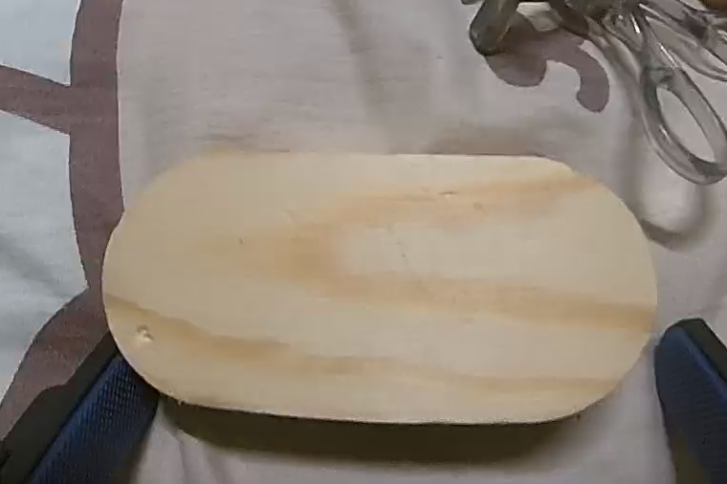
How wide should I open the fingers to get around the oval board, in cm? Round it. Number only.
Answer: 4
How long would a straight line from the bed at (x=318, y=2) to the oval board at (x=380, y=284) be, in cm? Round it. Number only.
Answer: 7
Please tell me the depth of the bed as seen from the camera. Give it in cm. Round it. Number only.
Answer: 13
